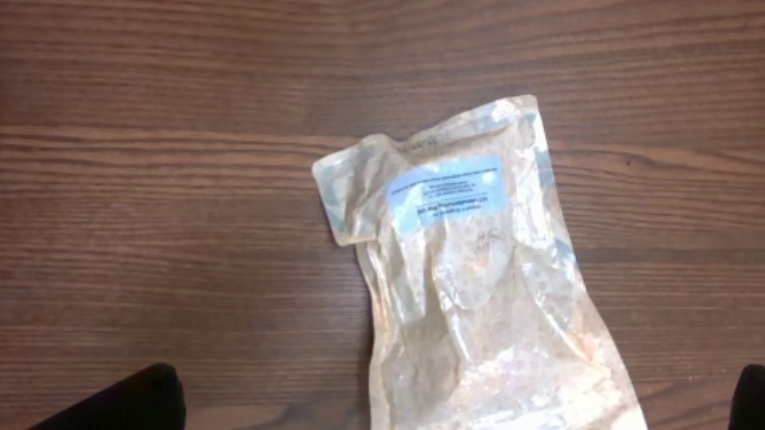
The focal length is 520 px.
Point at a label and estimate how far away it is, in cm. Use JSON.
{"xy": [448, 190], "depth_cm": 30.6}
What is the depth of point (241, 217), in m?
0.314
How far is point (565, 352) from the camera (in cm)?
30.7
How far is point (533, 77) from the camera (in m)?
0.361
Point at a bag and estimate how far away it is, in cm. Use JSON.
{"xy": [507, 411], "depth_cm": 29.7}
